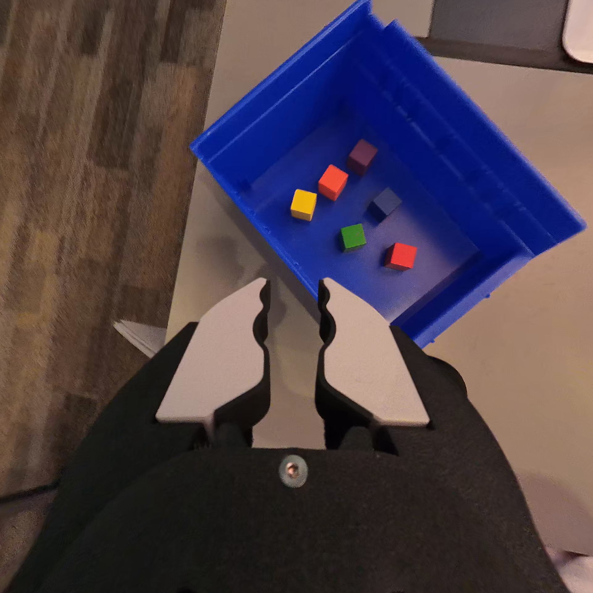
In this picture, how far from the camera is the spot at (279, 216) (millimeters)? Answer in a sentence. Seen from the camera, the spot at (279, 216) lies at a depth of 321mm.
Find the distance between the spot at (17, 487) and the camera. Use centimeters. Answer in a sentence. The distance from the camera to the spot at (17, 487) is 106.2cm.
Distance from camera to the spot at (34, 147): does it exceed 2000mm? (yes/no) no
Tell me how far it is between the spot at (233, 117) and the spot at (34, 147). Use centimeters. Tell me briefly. Straight-line distance, the spot at (233, 117) to the spot at (34, 147): 151.4cm.
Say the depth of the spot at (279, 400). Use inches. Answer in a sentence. The estimated depth of the spot at (279, 400) from the camera is 12.4in.
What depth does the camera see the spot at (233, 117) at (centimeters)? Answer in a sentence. The spot at (233, 117) is at a depth of 22.8cm.
